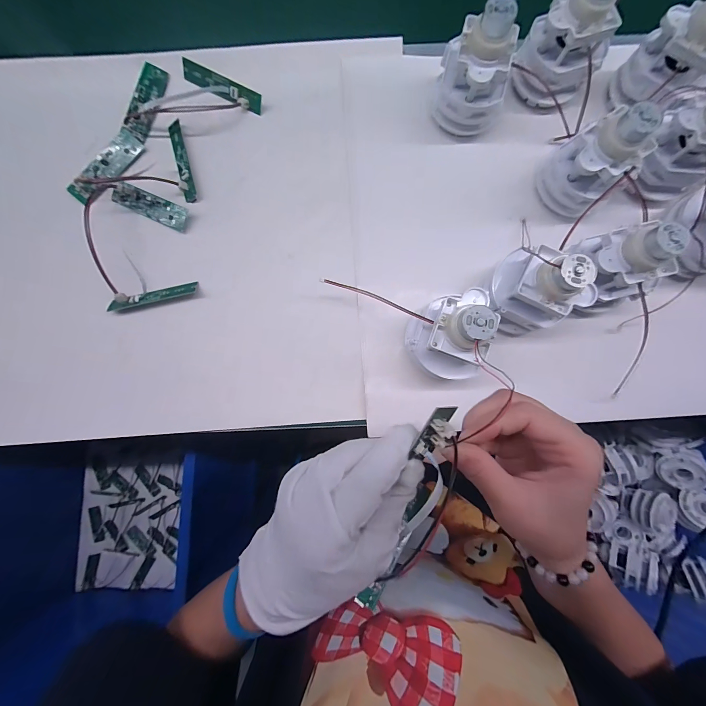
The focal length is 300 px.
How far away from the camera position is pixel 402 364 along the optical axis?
0.282 metres

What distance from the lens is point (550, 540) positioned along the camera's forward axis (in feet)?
0.519

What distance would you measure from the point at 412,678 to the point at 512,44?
45.3cm

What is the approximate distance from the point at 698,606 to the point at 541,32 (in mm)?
907

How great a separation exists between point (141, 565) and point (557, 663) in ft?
2.869

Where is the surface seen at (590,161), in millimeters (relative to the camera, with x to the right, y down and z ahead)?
(189, -153, 239)

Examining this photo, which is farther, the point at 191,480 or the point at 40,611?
the point at 40,611

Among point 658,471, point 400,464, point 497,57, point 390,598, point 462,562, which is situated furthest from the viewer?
point 658,471

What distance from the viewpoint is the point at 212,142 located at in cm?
30.6

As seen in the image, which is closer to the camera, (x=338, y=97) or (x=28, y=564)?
(x=338, y=97)

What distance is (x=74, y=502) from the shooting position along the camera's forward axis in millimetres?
698

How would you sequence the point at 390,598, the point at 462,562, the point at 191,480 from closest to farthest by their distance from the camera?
the point at 390,598 < the point at 462,562 < the point at 191,480

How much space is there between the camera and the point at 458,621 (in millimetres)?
203

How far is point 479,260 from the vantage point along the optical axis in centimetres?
29.6

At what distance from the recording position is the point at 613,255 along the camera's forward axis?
23.2 centimetres

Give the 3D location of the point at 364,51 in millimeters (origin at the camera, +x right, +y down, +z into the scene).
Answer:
(12, -308, 307)

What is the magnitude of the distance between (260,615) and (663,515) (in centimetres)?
72.3

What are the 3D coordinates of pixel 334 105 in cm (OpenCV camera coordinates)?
(-1.9, -25.4, 30.8)

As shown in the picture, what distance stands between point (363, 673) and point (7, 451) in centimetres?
71.2

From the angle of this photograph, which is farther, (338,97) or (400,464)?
(338,97)

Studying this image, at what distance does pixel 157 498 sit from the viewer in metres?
0.726

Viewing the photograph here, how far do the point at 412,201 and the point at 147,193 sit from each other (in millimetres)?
262

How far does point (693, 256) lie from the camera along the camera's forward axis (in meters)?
0.267
